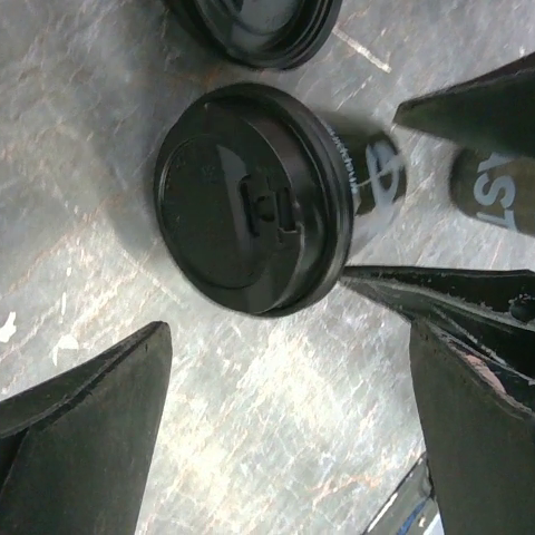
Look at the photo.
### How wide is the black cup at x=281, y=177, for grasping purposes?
around 8.8 cm

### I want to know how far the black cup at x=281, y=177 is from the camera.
around 15.8 cm

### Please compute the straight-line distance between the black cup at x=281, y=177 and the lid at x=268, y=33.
around 9.2 cm

